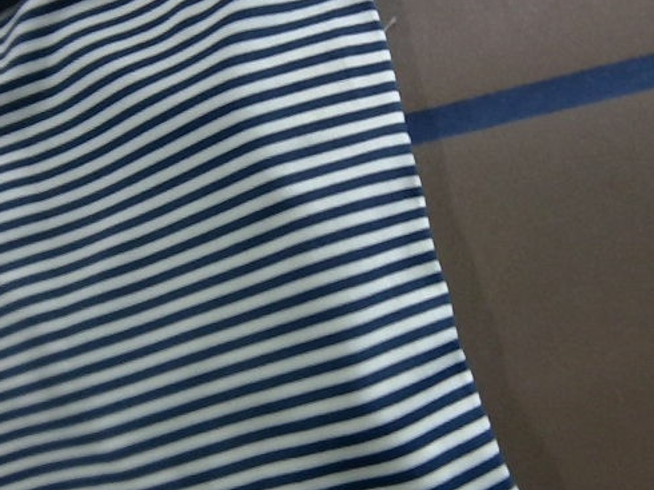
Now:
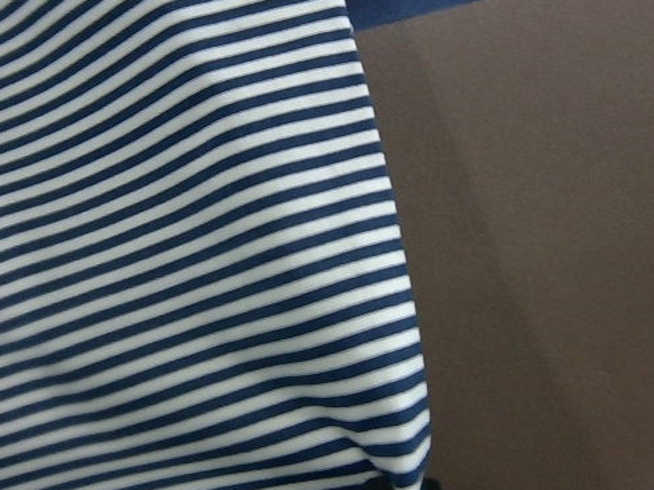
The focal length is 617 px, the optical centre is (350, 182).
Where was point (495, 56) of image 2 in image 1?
[578, 165]
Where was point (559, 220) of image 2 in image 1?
[647, 332]
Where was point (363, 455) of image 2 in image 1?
out of view
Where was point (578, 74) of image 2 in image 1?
out of view
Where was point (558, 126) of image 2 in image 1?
[643, 235]
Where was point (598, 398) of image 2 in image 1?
out of view
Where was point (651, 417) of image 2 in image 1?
out of view
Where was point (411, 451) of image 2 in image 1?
out of view
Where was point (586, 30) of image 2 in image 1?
out of view
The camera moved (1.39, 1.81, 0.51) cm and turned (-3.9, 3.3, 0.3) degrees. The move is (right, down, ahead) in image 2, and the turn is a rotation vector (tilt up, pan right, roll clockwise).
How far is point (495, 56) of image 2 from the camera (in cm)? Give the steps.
In image 1: (578, 165)
Lens distortion: small
Without the rotation = (578, 165) rotated by (3.9, -3.3, -0.3) degrees = (539, 122)
Disparity in y = 122 - 56 = 66 px
Pixels from centre = 122 - 182 = -60 px
Depth = (focal length * move down - pixels from centre * move ahead) / disparity = (617 * 1.81 - (-60) * 0.51) / 66 = (1116.77 - (-30.6)) / 66 = 1147.37 / 66 = 17.4 cm
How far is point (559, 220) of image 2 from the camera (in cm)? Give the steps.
In image 1: (647, 332)
Lens distortion: small
Without the rotation = (647, 332) rotated by (3.9, -3.3, -0.3) degrees = (601, 284)
Disparity in y = 284 - 220 = 64 px
Pixels from centre = 284 - 182 = 102 px
Depth = (focal length * move down - pixels from centre * move ahead) / disparity = (617 * 1.81 - 102 * 0.51) / 64 = (1116.77 - 52.02) / 64 = 1064.75 / 64 = 16.6 cm
